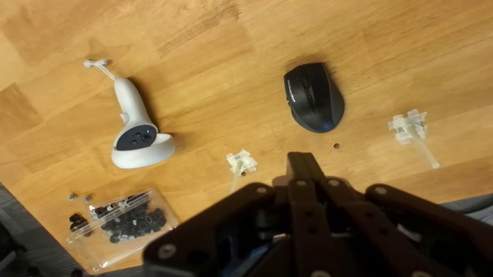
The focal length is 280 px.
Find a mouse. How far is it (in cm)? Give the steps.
Position in the image: (314, 97)
Edge pixels: (297, 66), (329, 130)
Size in pixels = sqrt((329 - 297)^2 + (130 - 66)^2) = 72 px
True size ≈ 9.8 cm
Depth = focal length * true size / size in pixels = 280 * 9.8 / 72 = 38.1 cm
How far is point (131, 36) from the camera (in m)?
0.405
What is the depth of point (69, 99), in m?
0.478
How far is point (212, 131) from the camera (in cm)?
45.4
